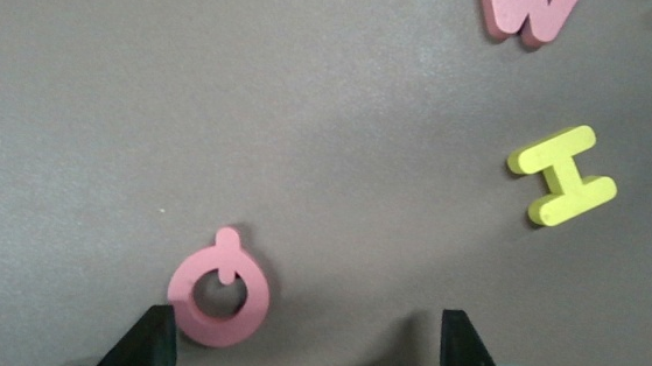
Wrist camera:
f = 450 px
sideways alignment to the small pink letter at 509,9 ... 7.3cm right.
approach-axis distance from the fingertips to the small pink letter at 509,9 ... 1.1cm.
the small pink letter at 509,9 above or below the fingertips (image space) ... Above.
